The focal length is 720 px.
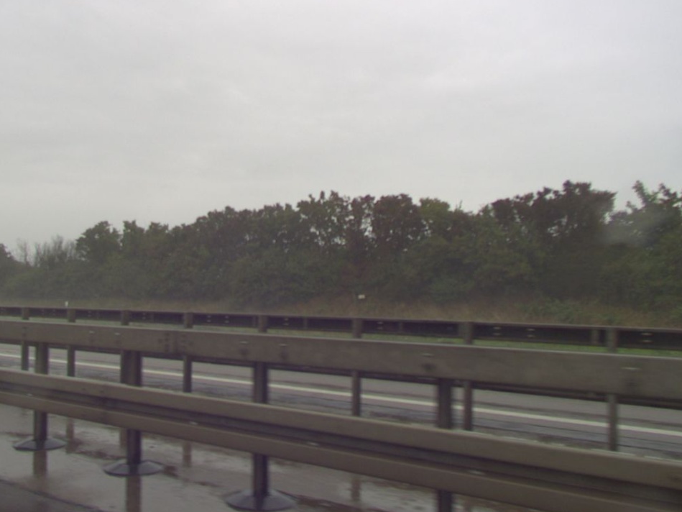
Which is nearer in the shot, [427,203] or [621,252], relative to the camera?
[621,252]

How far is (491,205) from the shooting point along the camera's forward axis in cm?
3188

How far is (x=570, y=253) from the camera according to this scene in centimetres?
2984

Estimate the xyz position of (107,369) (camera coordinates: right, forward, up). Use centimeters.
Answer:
(-455, 1347, -216)

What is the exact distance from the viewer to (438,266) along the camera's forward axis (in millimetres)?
31761

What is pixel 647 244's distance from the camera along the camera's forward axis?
29729 mm

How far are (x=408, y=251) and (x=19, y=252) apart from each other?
30.8 m

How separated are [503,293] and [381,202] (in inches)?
287

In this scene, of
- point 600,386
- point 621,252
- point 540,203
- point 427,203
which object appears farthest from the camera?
point 427,203

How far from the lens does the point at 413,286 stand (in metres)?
31.9

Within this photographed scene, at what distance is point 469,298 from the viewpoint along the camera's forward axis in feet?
101

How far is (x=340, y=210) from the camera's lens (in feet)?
119

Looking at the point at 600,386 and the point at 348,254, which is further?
the point at 348,254

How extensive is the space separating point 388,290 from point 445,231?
3.78 metres

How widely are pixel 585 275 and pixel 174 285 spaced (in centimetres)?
2106

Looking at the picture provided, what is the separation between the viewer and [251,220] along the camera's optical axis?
37438 millimetres

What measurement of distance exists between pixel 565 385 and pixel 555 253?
27542 millimetres

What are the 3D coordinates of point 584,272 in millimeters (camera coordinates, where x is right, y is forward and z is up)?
(9009, 28735, -617)

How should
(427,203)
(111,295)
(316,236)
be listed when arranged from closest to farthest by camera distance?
(427,203) < (316,236) < (111,295)

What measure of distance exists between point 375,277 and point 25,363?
20959 millimetres

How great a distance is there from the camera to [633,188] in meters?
31.9

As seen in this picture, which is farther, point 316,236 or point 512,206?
point 316,236

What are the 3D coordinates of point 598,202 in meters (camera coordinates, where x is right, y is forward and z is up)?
(9.75, 29.62, 1.99)
